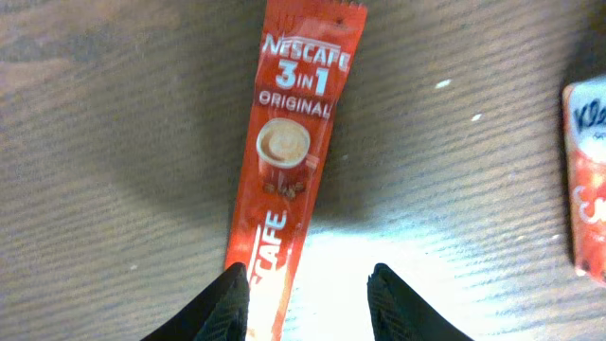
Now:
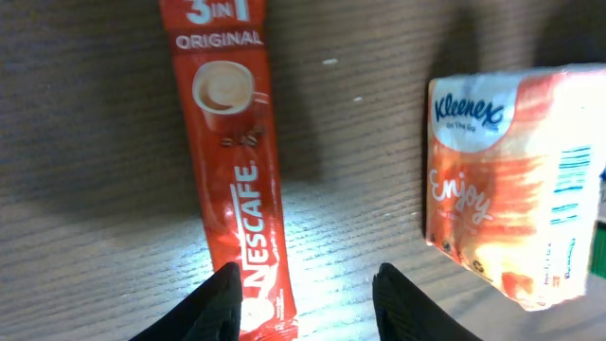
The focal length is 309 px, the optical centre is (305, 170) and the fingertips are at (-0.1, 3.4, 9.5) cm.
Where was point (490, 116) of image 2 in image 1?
out of view
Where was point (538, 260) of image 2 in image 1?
out of view
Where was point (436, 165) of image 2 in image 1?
[583, 181]
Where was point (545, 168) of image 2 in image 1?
out of view
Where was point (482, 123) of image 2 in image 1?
out of view
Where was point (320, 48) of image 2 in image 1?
[432, 72]
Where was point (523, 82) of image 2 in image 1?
out of view
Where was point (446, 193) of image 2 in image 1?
[601, 214]
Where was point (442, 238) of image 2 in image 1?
[600, 266]
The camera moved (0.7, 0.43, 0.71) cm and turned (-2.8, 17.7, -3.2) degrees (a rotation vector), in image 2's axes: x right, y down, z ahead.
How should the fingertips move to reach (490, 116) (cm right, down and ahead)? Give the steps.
Same point in image 1: out of view, so can't triangulate
Estimated depth ≈ 9.4 cm
Right of the camera = (x − centre x) × depth / focal length = (490 − 305) × 9.4 / 309 = 5.6 cm
Down from the camera = (y − centre y) × depth / focal length = (116 − 170) × 9.4 / 309 = -1.6 cm
Offset = (right, down, depth) − fingertips = (5.6, -1.6, 9.4) − (-0.1, 3.4, 9.5) = (5.7, -5.0, -0.1) cm
If I closed now, would that point be between the fingertips? no
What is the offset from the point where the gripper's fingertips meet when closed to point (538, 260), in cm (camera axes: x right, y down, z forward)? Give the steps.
Same point in image 1: out of view, so can't triangulate
Estimated depth ≈ 9.3 cm
Right of the camera = (x − centre x) × depth / focal length = (538 − 305) × 9.3 / 309 = 7.0 cm
Down from the camera = (y − centre y) × depth / focal length = (260 − 170) × 9.3 / 309 = 2.7 cm
Offset = (right, down, depth) − fingertips = (7.0, 2.7, 9.3) − (-0.1, 3.4, 9.5) = (7.1, -0.7, -0.2) cm
If I closed now, would that point be between the fingertips? no
